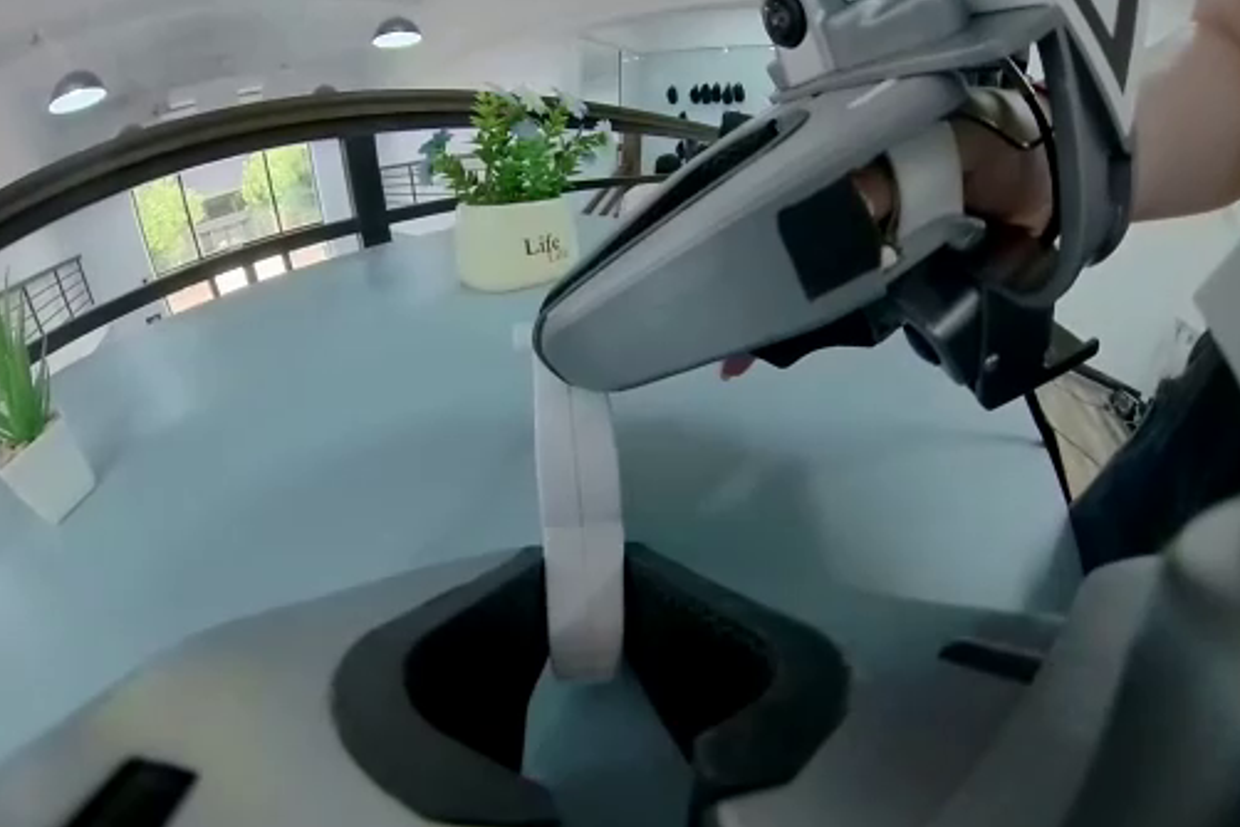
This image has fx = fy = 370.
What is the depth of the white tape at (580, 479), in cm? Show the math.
Real size ≈ 2.1 cm
Edge pixels: (540, 519), (620, 514)
Size in the image = √((620 − 540)² + (519 − 514)²) = 80 px
Distance = focal length × real size ÷ size in the image = 370 × 2.1 ÷ 80 = 9.7 cm
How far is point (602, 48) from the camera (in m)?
3.501
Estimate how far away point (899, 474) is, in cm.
13.6
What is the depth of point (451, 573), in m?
0.110
